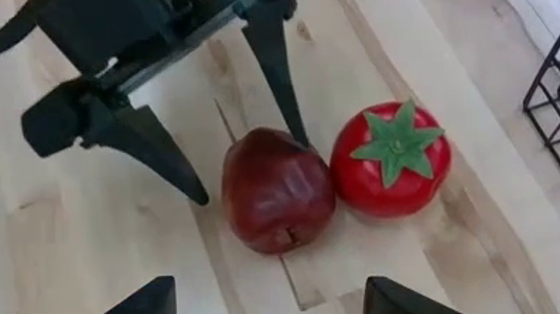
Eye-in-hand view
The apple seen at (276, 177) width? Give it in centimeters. 6.4 cm
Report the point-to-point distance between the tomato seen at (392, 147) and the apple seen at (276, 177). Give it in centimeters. 6.5 cm
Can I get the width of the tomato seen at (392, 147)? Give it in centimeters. 6.7 cm
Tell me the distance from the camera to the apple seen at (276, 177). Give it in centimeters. 25.7 cm
